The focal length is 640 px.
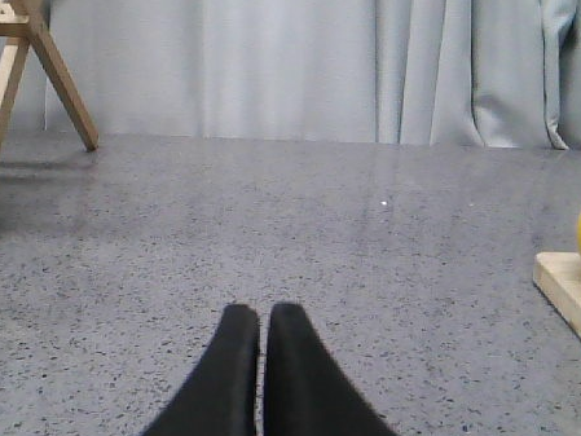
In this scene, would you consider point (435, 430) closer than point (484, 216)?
Yes

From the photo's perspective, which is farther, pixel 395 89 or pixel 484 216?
pixel 395 89

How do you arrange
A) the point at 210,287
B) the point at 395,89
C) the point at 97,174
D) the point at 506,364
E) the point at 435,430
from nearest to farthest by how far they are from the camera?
the point at 435,430
the point at 506,364
the point at 210,287
the point at 97,174
the point at 395,89

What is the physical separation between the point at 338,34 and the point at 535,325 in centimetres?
41.5

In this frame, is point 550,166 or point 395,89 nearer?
point 550,166

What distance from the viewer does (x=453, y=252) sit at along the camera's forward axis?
1.451 ft

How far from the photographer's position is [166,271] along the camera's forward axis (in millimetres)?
399

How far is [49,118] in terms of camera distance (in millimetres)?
696

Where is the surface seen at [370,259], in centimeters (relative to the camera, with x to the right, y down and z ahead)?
(5.3, 2.7, 42.6)

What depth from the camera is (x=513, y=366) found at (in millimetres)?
320

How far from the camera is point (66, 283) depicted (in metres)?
0.379

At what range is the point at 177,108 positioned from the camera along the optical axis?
2.307 feet

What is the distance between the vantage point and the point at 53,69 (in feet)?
1.679

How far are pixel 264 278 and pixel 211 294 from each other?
0.038 metres

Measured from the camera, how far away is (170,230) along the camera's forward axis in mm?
457

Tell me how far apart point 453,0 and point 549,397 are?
463mm

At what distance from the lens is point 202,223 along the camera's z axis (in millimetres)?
475

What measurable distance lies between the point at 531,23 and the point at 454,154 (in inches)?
5.95

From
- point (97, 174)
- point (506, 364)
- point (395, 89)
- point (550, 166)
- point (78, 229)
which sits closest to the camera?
point (506, 364)

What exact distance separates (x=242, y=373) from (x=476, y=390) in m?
0.236

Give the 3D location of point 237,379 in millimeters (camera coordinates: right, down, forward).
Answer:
(-7, 22, 88)

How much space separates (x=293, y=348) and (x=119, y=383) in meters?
0.218

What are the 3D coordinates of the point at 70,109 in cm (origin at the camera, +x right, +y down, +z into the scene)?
(-20.2, -10.0, 57.3)
